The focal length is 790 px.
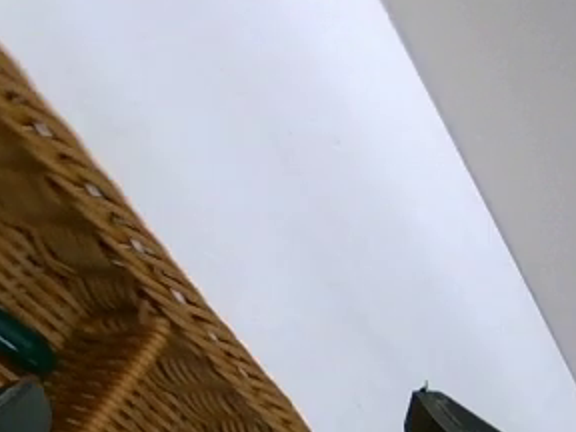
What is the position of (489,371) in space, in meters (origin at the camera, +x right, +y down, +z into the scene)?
(0.152, 0.118, 0.593)

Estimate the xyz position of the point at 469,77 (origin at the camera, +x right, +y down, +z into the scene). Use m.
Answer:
(0.120, -0.091, 0.546)

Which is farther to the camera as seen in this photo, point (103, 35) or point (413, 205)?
point (413, 205)

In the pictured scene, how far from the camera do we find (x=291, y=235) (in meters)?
0.44

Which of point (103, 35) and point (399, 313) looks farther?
point (399, 313)

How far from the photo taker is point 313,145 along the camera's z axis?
18.33 inches

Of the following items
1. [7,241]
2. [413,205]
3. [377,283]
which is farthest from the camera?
[413,205]

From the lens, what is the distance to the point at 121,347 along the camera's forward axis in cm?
29.6

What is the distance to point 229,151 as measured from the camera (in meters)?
0.41

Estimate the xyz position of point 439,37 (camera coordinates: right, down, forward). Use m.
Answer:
(0.098, -0.115, 0.537)

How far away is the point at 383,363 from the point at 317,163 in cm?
13.4

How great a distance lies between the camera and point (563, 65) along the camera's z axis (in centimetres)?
50.8

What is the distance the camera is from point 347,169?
48.6cm

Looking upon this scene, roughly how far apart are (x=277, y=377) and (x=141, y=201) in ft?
0.41

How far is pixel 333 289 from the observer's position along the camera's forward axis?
465mm

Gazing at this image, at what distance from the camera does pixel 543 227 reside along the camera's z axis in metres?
0.60

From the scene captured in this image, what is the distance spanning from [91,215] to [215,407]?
0.12 metres

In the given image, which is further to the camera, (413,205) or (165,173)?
(413,205)

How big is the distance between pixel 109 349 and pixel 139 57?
14.7 cm

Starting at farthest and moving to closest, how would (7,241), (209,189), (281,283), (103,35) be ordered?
(281,283)
(209,189)
(103,35)
(7,241)

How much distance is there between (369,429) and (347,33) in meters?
0.24

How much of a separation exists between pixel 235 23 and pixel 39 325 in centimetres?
19.8

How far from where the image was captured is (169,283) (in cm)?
30.0
